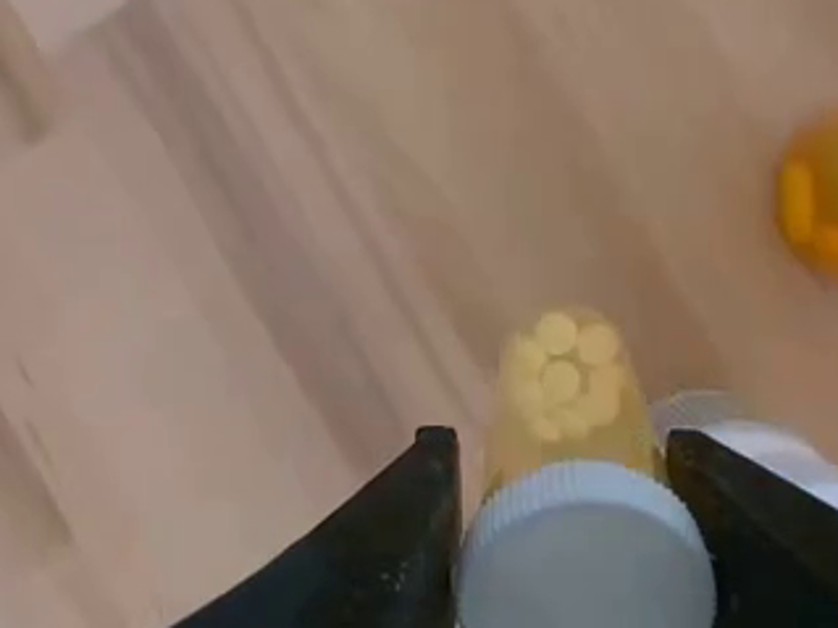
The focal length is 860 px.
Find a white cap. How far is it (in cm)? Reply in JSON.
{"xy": [584, 568], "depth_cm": 8.3}
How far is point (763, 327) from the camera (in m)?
0.18
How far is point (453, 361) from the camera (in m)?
0.33
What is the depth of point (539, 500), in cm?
8.3
